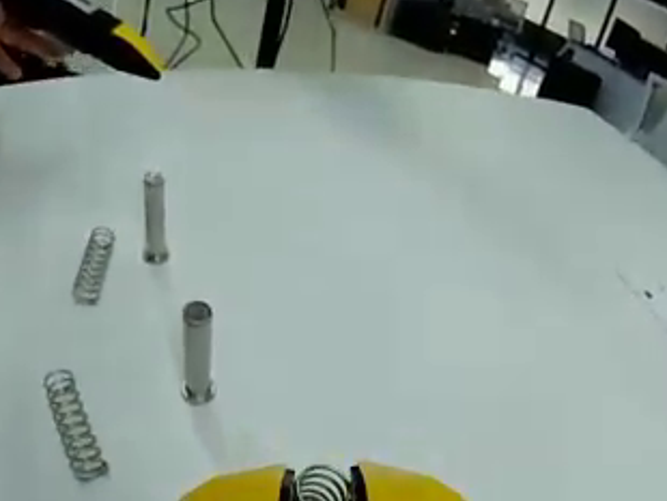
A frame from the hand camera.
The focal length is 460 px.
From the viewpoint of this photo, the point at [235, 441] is 18.7 centimetres away.
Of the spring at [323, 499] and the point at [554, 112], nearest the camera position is the spring at [323, 499].
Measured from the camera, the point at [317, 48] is 339.6 centimetres away.
